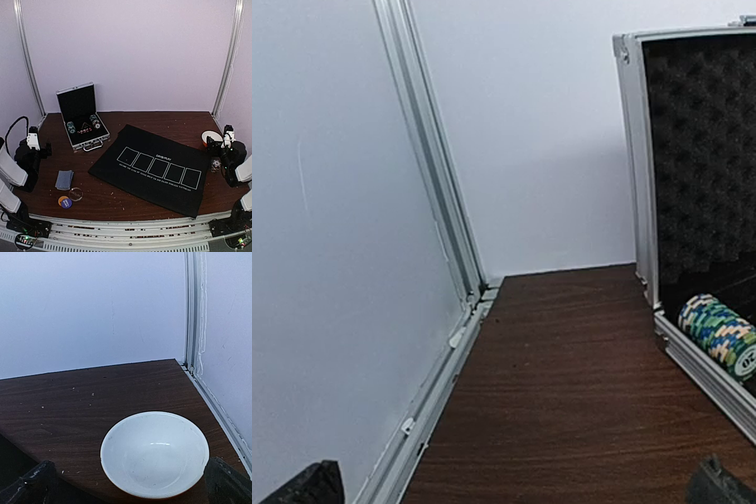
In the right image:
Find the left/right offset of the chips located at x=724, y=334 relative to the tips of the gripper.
5.7 inches right

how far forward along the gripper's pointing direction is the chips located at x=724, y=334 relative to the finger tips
Around 6.4 inches

